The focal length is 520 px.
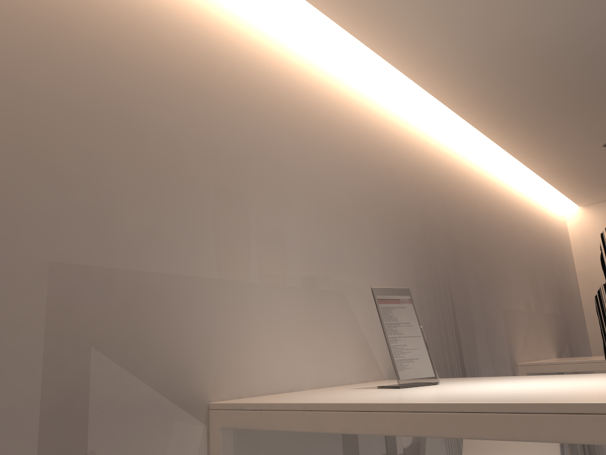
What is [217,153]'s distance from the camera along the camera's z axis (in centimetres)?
177

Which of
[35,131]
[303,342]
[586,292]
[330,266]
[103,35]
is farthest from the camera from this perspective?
[586,292]

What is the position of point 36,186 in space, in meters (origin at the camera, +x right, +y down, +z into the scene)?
(-0.65, -0.10, 1.27)

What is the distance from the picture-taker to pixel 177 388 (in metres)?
1.46

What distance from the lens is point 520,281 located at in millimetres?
4002

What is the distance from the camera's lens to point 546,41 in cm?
252

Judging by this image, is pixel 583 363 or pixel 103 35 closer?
pixel 103 35

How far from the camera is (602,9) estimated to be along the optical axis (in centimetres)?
230

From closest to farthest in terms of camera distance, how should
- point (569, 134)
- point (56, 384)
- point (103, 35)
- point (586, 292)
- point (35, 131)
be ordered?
point (56, 384) → point (35, 131) → point (103, 35) → point (569, 134) → point (586, 292)

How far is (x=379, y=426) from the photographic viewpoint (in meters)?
1.17

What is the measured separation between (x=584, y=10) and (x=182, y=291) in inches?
82.5

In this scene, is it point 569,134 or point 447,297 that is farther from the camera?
point 569,134

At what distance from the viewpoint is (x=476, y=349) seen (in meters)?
3.10

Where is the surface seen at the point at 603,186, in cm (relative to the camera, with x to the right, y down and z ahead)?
(282, -38, 492)

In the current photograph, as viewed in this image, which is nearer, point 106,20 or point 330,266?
point 106,20

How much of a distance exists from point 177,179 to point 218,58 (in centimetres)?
53

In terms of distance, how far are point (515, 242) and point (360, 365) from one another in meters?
2.46

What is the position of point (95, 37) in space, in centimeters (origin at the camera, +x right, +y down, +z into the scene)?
(-59, -54, 149)

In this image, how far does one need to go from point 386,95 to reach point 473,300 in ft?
4.46

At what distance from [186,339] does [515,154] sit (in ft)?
10.6

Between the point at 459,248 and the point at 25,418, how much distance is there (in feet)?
8.57

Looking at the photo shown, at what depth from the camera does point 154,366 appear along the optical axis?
142cm

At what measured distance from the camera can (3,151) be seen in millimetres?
1228
